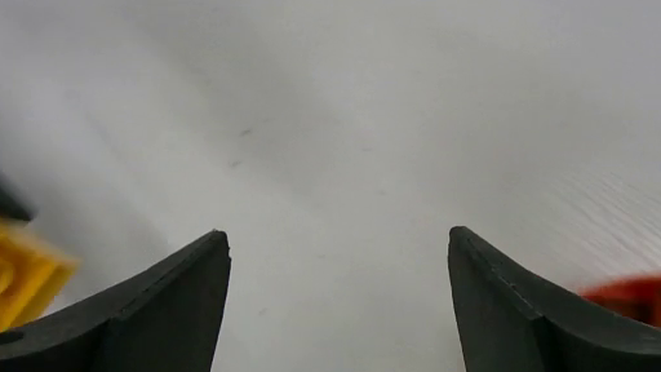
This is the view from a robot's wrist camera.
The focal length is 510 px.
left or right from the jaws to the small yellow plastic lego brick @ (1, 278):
Left
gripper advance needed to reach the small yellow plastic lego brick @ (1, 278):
0.9 cm
